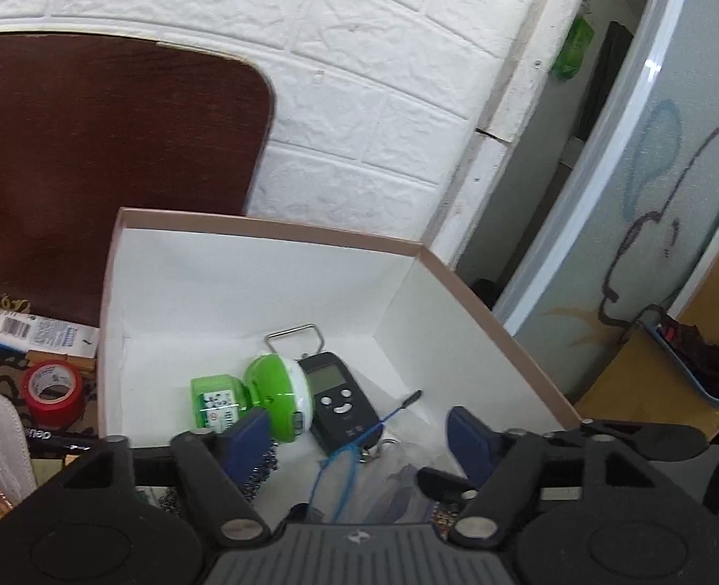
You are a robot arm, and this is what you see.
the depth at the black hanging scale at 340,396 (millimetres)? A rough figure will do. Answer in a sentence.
The picture puts the black hanging scale at 340,396 at a depth of 295 mm.

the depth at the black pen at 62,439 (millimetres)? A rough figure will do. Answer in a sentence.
The picture puts the black pen at 62,439 at a depth of 177 mm.

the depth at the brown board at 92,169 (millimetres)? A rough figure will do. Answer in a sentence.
The picture puts the brown board at 92,169 at a depth of 214 mm.

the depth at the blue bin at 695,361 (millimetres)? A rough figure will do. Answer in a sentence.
The picture puts the blue bin at 695,361 at a depth of 580 mm.

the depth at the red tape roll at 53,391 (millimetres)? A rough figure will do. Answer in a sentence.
The picture puts the red tape roll at 53,391 at a depth of 203 mm.

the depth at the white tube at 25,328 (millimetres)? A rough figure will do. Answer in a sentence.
The picture puts the white tube at 25,328 at a depth of 229 mm.

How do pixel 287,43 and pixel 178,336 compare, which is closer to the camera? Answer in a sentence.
Looking at pixel 287,43 and pixel 178,336, what sits nearer the lens is pixel 287,43.

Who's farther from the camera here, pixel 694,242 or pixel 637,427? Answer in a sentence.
Checking pixel 694,242 against pixel 637,427, the farther from the camera turns out to be pixel 694,242.

